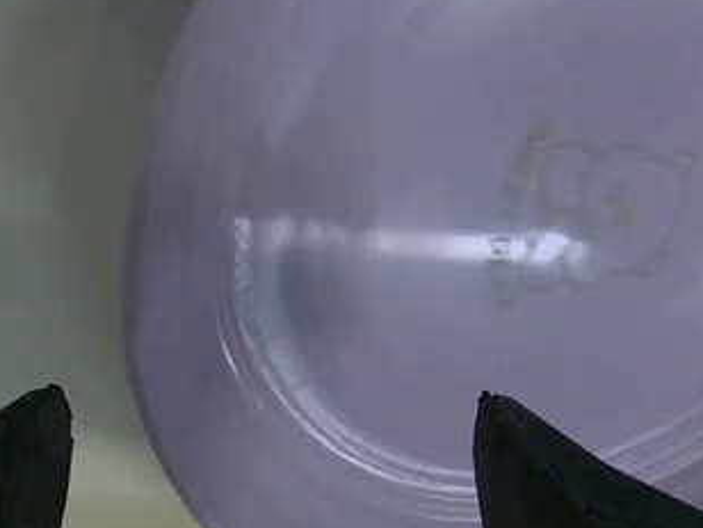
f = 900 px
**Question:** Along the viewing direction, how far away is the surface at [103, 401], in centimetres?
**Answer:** 17.2 cm

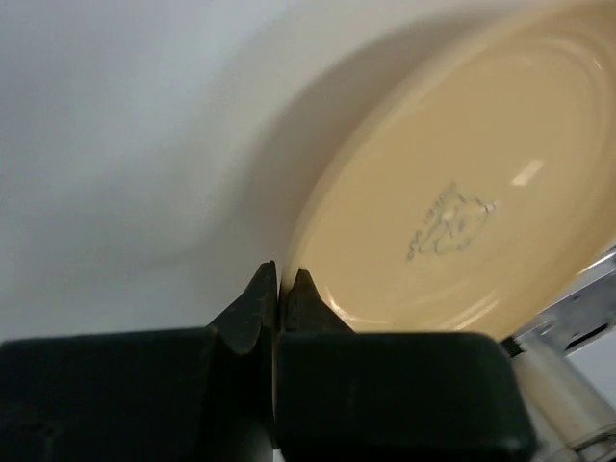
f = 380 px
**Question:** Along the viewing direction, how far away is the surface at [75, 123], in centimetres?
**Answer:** 11.3 cm

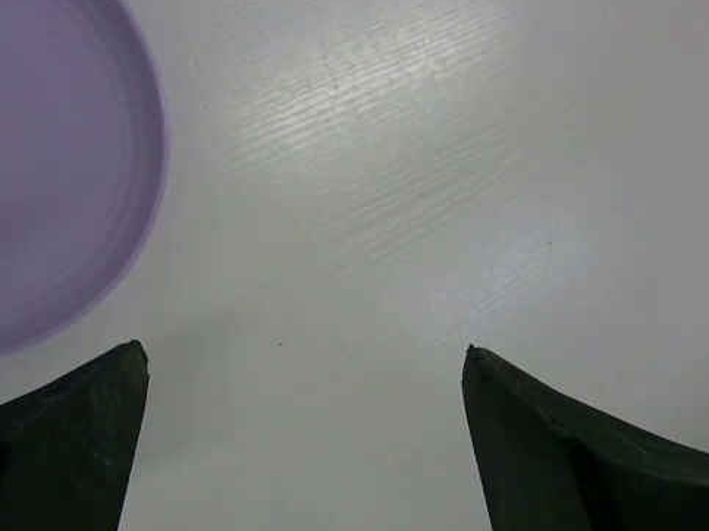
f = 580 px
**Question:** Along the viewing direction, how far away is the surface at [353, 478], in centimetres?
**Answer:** 33.4 cm

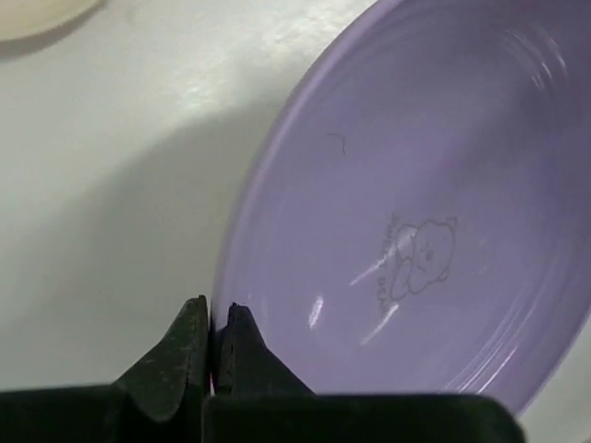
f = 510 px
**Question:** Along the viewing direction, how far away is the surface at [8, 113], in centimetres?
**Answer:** 27.1 cm

